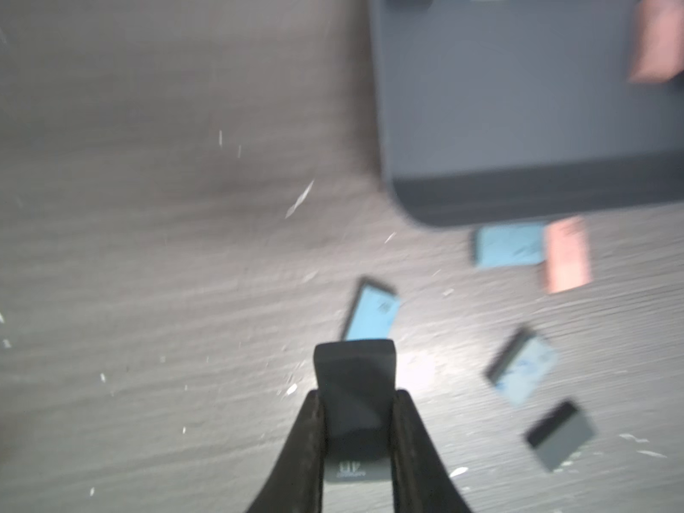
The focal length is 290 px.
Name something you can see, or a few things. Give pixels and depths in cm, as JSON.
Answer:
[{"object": "table", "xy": [113, 222], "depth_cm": 17.3}, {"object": "blue eraser", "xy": [372, 311], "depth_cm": 17.9}, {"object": "dark eraser", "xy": [354, 369], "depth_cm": 8.2}, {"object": "pink eraser", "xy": [566, 255], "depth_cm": 18.2}, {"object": "storage box", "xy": [557, 190], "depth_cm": 18.3}]

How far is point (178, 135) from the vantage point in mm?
168

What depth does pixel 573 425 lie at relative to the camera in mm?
200

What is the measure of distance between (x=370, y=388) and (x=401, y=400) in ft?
0.039

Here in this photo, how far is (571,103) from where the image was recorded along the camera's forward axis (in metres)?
0.176

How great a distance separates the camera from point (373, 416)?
0.278 ft

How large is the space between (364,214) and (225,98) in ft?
0.339

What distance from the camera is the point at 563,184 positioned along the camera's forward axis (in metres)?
0.183

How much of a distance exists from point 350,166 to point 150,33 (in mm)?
131

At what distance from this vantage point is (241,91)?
0.167m

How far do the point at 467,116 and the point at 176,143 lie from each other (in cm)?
17.7

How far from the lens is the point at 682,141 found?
0.604 ft

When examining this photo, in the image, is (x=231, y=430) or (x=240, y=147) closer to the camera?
(x=240, y=147)

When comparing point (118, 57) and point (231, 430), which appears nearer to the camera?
point (118, 57)

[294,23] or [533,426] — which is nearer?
[294,23]

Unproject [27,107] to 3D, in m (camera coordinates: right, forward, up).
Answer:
(-0.173, 0.162, 0.077)

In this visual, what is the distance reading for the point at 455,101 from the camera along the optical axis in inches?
6.77

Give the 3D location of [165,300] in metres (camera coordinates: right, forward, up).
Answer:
(-0.108, 0.180, -0.025)
